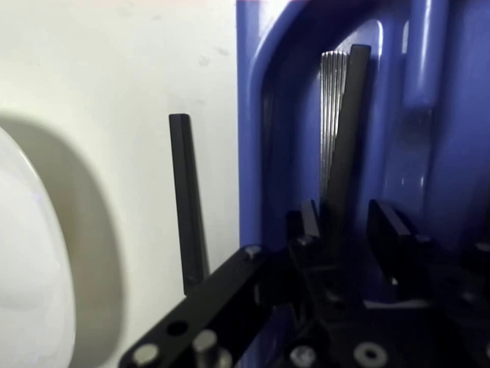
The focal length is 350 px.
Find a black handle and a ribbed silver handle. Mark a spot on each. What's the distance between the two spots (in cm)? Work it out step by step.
Black handle: pixel (354, 97), depth ≈ 16.4 cm
Ribbed silver handle: pixel (333, 92), depth ≈ 17.0 cm
Gap across the image ≈ 1.0 cm
Depth gap = 17.0 - 16.4 = 0.6 cm
Straight-line distance = √(gap across the image² + depth gap²) = √(1.0² + 0.6²) = 1.2 cm
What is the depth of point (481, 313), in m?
0.082
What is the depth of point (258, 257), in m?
0.118
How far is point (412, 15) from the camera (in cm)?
12.7
